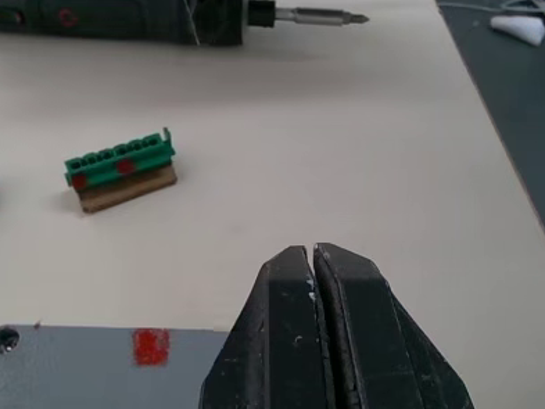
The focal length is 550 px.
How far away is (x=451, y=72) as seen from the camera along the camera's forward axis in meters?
0.290

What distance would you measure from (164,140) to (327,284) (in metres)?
0.167

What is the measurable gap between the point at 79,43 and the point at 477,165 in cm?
21.5

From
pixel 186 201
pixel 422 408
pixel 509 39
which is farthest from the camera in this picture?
pixel 509 39

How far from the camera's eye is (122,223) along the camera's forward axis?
0.223 m

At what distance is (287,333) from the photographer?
0.222ft

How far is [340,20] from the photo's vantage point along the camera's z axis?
0.986ft

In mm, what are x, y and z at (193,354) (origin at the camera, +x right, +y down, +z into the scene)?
(-20, 37, 133)

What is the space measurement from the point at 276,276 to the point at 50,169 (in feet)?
0.630

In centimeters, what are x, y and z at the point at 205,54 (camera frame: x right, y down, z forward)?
(-3.5, -7.9, 29.0)

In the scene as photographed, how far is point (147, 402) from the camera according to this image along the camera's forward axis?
0.125m

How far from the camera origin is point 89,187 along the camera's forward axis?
225mm

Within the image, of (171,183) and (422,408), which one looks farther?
(171,183)

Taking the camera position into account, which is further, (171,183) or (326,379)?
(171,183)

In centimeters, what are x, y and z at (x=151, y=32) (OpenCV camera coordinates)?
(-6.2, -8.9, 28.2)

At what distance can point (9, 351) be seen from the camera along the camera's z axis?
132 millimetres

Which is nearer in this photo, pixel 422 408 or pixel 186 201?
pixel 422 408

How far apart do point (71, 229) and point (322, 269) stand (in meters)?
0.167

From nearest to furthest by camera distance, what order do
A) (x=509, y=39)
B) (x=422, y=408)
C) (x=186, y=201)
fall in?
(x=422, y=408)
(x=186, y=201)
(x=509, y=39)

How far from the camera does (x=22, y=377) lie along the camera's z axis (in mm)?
128

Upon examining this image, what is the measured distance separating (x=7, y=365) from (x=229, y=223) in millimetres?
110

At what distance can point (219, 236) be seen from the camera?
0.721 feet
